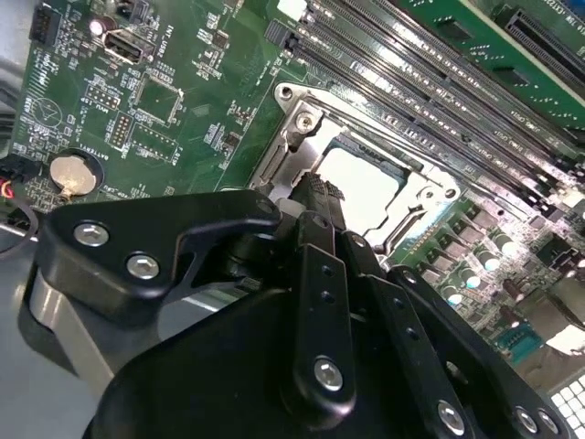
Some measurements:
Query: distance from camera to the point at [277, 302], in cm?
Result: 8.4 cm
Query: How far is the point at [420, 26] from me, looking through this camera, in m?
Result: 0.138 m
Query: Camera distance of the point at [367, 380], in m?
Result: 0.074 m
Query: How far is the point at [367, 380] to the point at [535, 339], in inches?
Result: 8.0 in
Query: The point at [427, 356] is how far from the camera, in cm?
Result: 7.8 cm
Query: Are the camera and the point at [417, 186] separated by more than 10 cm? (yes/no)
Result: yes
